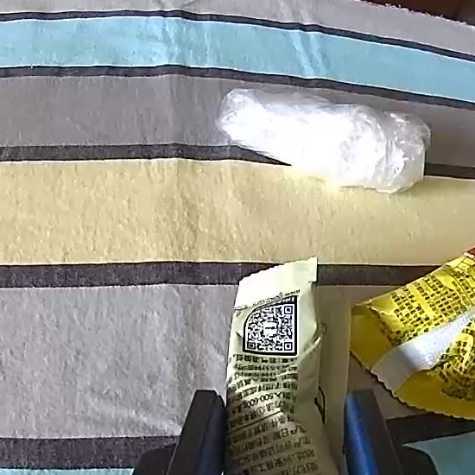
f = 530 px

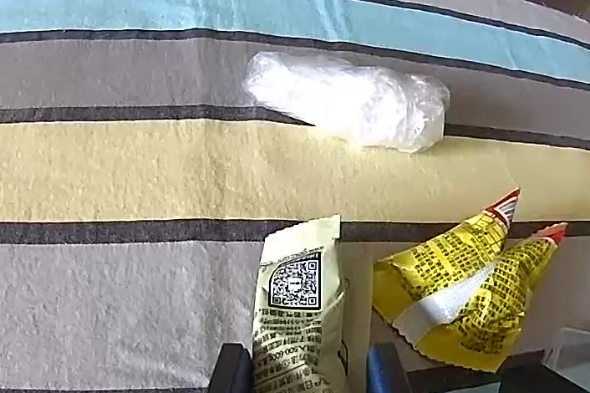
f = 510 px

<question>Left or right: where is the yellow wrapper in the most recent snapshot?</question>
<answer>right</answer>
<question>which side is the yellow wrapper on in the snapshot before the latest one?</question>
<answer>right</answer>
